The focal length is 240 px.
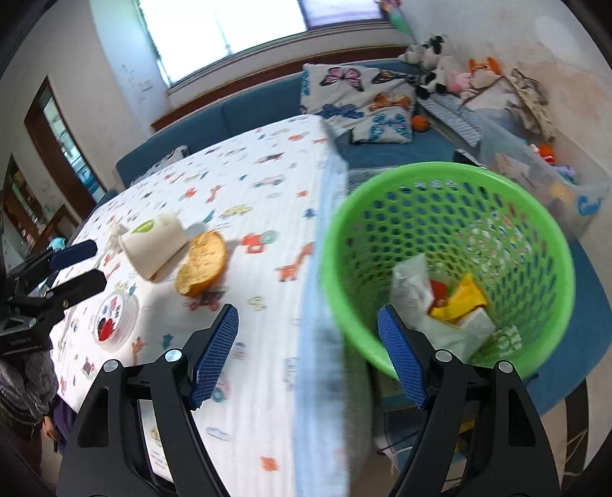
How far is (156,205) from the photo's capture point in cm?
43.5

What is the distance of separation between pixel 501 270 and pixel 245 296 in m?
0.337

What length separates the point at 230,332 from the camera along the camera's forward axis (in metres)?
0.102

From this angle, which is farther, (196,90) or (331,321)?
(196,90)

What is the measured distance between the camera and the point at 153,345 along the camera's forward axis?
0.647 feet

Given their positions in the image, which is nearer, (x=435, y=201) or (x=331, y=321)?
(x=331, y=321)

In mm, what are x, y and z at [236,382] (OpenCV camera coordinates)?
(-56, 107, 157)

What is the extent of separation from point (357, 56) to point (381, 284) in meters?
1.500

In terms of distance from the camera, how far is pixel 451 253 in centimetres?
33.4

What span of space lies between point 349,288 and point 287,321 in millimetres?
64

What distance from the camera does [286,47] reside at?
136.1cm

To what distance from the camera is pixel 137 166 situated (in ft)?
4.353

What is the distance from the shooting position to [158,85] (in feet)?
4.603

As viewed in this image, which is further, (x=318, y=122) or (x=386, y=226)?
(x=318, y=122)

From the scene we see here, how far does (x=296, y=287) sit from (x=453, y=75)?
1.179 meters

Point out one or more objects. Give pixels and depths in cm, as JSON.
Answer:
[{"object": "cup", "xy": [153, 243], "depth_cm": 24.4}, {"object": "yellow wrapper", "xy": [461, 300], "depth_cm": 28.0}, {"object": "basket", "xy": [451, 179], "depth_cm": 26.1}]

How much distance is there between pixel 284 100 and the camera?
1.095 m

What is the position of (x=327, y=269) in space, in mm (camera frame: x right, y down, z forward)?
(17, 20, 202)
